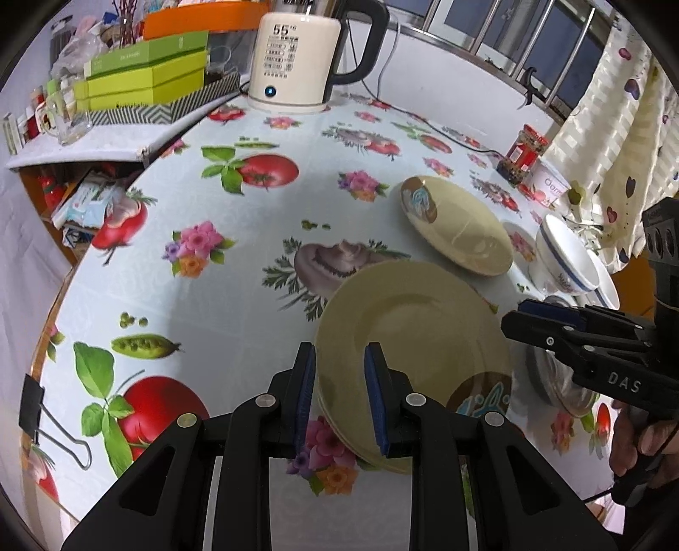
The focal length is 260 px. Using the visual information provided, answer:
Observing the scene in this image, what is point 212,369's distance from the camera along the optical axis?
14.1 centimetres

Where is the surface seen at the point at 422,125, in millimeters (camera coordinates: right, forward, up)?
(185, 471, 347)

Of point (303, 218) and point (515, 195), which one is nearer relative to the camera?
point (303, 218)

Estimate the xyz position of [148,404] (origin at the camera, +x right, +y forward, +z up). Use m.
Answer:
(-0.117, 0.117, -0.074)

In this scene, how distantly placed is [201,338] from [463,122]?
79.6 centimetres

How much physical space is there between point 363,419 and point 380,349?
1.85 inches

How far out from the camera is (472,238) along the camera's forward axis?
10.35 inches

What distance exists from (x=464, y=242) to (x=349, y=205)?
0.129 metres

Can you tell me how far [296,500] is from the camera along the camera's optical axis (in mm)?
110

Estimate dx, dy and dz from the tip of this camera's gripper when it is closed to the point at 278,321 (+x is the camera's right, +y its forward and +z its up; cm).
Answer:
(-3.9, 3.9, 1.1)

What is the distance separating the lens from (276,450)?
2.60 inches

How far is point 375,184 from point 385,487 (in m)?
0.287

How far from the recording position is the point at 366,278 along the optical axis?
0.177 m

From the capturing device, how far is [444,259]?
0.787 feet

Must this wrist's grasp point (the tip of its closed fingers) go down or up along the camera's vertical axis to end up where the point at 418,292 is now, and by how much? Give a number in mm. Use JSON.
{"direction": "up", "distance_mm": 29}

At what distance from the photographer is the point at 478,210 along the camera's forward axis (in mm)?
287

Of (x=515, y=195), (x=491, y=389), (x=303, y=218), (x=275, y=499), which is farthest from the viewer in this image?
(x=515, y=195)

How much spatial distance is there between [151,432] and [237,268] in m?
0.132

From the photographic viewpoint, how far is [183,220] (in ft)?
0.634

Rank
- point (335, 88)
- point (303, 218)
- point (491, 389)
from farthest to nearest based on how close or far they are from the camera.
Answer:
point (335, 88)
point (303, 218)
point (491, 389)

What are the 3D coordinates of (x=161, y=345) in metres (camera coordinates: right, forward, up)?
(-0.115, 0.139, -0.040)

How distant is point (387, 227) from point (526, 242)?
24.7cm

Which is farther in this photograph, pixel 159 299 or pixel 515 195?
pixel 515 195

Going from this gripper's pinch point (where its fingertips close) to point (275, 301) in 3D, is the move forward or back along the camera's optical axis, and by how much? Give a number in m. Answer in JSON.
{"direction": "forward", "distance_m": 0.046}

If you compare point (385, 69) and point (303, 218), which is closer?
point (303, 218)

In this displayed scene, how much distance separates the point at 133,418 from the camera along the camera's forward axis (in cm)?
10.8

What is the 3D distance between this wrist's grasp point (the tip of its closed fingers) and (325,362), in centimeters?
1.6
